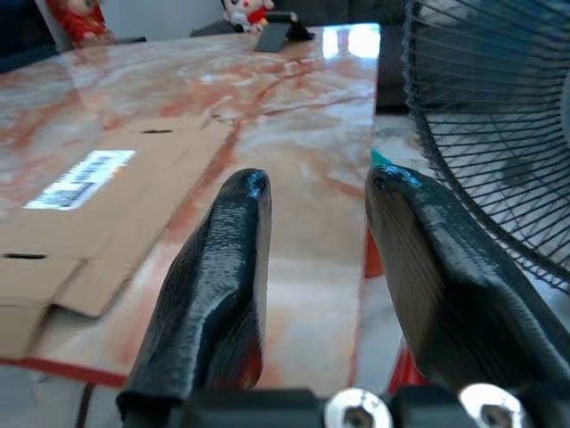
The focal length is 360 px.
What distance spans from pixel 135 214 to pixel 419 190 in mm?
235

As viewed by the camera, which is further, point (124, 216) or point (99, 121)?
point (99, 121)

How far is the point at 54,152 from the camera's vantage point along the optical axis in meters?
0.405

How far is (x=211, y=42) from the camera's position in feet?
2.665

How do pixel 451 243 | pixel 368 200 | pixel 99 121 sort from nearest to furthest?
pixel 451 243
pixel 368 200
pixel 99 121

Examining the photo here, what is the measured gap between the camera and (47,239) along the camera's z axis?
25.1 cm

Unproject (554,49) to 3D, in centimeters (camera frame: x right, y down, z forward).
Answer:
(14.7, -8.7, 19.5)

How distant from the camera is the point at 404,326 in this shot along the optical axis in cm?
7.7

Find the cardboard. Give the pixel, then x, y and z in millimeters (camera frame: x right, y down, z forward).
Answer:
(99, 204), at (-140, -5, 279)

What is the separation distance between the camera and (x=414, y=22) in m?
0.222

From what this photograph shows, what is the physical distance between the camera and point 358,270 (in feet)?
0.681

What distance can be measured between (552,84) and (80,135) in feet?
1.513

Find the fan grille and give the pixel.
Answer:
[500, 115]

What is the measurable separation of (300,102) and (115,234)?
274mm

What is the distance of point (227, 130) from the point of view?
1.250 ft

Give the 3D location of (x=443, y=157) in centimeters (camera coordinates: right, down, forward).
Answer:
(12.0, -3.9, 26.6)

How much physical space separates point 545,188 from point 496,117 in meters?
0.053

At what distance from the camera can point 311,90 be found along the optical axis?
1.530ft

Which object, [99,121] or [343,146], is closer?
[343,146]
